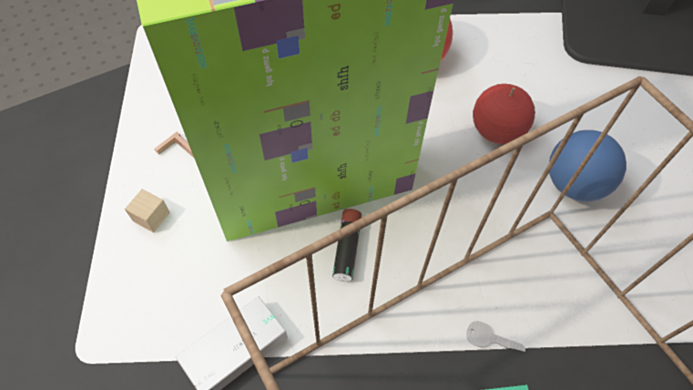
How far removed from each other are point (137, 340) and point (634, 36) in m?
0.610

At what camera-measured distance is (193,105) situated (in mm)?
361

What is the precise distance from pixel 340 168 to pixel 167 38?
0.663ft

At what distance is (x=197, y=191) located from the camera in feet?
1.812

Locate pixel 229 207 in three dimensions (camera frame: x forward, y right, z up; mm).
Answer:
(476, -98, -10)

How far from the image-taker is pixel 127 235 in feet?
1.731

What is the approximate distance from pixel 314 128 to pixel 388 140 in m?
0.074

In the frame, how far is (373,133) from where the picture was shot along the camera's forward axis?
45.2 centimetres

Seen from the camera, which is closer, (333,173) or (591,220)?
(333,173)

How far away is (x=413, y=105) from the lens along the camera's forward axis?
437 mm

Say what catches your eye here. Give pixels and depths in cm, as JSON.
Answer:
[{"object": "ball", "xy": [596, 170], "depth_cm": 50.1}, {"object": "cube", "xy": [147, 210], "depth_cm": 51.2}, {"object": "box", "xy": [229, 350], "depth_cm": 45.5}, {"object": "battery", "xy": [346, 248], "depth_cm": 50.4}]

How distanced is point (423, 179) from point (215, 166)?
223 millimetres

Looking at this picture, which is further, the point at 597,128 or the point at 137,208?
the point at 597,128

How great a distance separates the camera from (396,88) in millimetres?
413

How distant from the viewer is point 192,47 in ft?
1.057

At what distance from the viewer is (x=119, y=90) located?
615 mm

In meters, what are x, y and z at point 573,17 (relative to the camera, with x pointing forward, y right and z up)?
(0.665, 0.263, 0.205)
